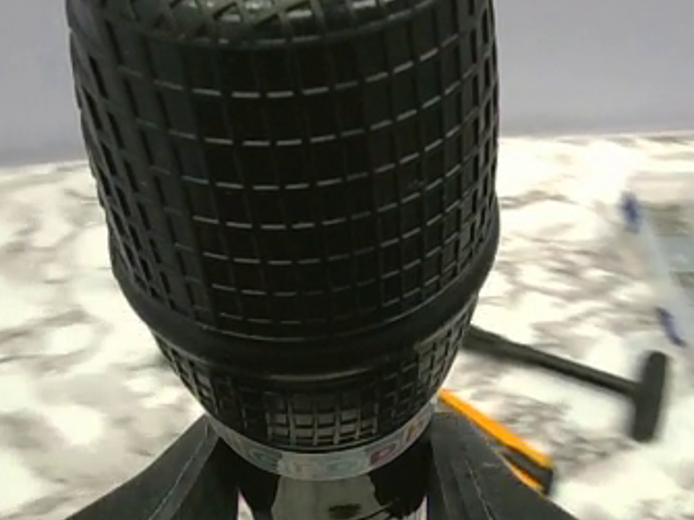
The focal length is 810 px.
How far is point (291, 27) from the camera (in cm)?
6.6
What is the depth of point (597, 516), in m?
0.550
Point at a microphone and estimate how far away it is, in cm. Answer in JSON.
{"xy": [280, 19], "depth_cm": 6.5}
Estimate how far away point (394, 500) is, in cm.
13.3
